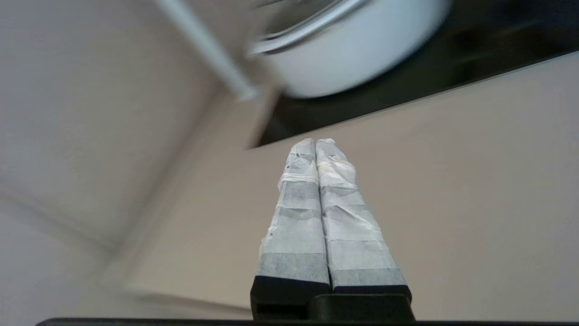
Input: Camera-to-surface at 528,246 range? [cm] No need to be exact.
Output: 20 centimeters
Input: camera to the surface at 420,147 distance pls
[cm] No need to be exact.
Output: 31 centimeters
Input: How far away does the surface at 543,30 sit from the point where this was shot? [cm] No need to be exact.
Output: 31 centimeters
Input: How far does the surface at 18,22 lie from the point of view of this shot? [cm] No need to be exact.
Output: 49 centimeters
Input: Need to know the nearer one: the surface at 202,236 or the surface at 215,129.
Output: The surface at 202,236
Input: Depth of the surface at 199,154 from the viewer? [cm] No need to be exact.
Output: 63 centimeters
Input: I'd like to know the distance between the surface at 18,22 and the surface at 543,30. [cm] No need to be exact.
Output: 75 centimeters
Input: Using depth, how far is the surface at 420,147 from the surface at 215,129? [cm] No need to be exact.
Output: 47 centimeters
